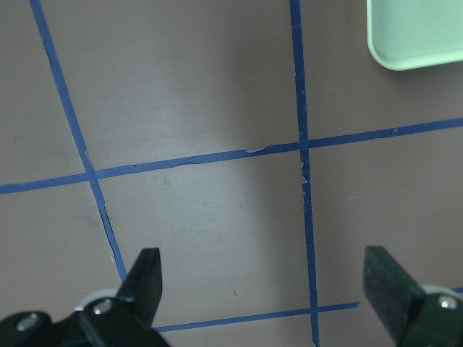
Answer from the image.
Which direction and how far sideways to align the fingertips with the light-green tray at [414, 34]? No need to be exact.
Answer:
Right: 0.16m
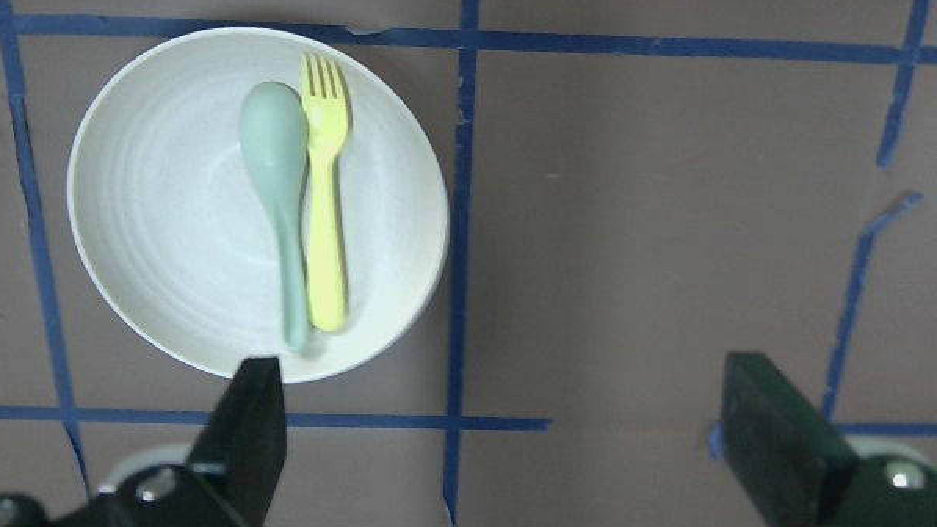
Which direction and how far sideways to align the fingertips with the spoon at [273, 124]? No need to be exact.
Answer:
Left: 0.11m
